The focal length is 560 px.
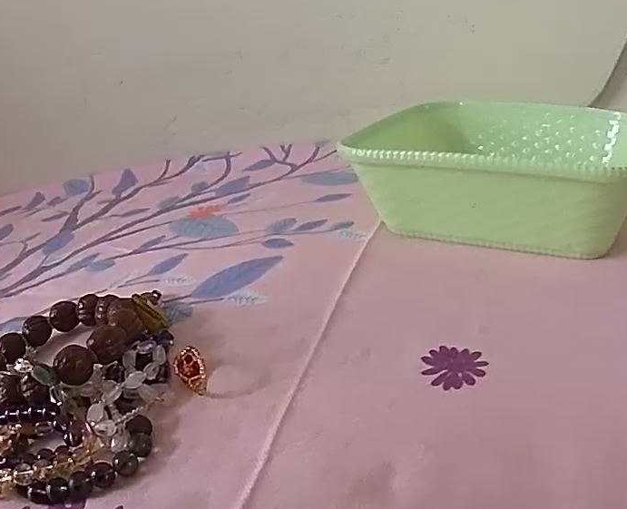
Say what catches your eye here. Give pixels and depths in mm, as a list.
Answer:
- green basket [501,198]: 268 mm

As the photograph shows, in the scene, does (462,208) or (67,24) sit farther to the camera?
(67,24)

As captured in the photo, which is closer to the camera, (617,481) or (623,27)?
(617,481)

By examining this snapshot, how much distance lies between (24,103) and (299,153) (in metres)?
0.321

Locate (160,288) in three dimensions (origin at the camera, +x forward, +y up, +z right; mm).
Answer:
(312, -17, -88)

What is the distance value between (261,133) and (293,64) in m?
0.075

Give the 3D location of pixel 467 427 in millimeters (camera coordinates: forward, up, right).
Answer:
(177, -57, 53)

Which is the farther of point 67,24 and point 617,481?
point 67,24

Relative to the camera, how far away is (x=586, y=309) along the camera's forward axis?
0.227m

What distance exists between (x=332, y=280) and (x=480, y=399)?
0.114 meters

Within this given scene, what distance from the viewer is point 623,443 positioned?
0.157m

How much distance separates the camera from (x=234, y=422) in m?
0.200

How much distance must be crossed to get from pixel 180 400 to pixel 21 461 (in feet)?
0.234

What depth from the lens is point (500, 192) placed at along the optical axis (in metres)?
0.267

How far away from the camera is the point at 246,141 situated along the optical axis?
0.527m

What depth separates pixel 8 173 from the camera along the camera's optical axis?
0.601 metres

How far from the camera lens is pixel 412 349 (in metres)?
0.222

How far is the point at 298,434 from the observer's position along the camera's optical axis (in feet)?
0.620
